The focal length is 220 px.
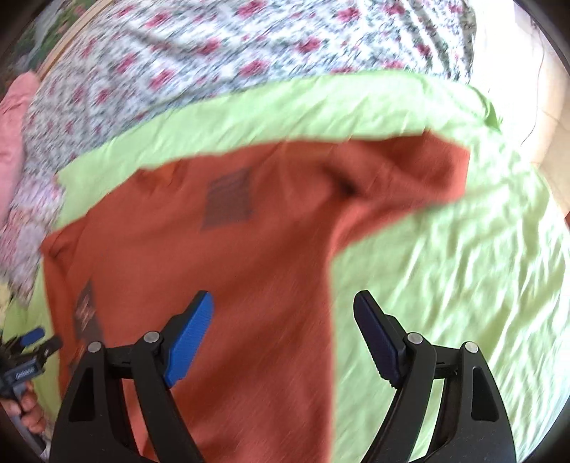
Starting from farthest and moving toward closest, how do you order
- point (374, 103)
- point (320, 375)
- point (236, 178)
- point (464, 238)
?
1. point (374, 103)
2. point (236, 178)
3. point (464, 238)
4. point (320, 375)

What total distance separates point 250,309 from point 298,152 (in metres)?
0.198

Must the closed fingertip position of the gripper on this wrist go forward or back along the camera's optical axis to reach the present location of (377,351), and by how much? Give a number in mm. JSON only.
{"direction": "back", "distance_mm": 53}

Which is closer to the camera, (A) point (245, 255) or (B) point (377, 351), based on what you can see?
(B) point (377, 351)

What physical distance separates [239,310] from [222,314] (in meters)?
0.017

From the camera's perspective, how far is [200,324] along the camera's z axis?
0.090 meters

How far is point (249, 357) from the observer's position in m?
0.165

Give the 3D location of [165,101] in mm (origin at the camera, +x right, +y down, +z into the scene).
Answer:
(-234, -269, 333)

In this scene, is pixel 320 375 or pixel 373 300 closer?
pixel 373 300

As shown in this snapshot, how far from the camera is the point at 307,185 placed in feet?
0.763

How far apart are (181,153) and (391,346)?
425mm

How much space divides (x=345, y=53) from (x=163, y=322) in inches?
19.63

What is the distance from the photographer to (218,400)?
0.146 meters

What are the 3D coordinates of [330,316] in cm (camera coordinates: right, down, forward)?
(4.0, 6.8, 17.4)

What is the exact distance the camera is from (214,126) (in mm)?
353

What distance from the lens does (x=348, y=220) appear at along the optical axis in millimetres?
210

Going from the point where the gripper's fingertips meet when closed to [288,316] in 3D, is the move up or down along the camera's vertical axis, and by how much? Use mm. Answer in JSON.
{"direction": "down", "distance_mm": 32}

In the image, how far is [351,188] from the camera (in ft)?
0.701

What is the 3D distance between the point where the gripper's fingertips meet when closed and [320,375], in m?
0.080

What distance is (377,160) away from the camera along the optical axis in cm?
20.8

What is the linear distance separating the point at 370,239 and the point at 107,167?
1.901 feet

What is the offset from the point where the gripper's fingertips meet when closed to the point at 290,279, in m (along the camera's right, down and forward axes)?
(0.006, 0.002, 0.067)

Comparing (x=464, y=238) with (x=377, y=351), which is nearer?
(x=377, y=351)

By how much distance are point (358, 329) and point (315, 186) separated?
14.9cm

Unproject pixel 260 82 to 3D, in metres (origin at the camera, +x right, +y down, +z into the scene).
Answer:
(-0.041, -0.281, 0.330)

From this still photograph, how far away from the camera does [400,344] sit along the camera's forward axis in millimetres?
66

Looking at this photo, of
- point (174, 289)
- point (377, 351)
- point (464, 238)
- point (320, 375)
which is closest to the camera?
point (377, 351)
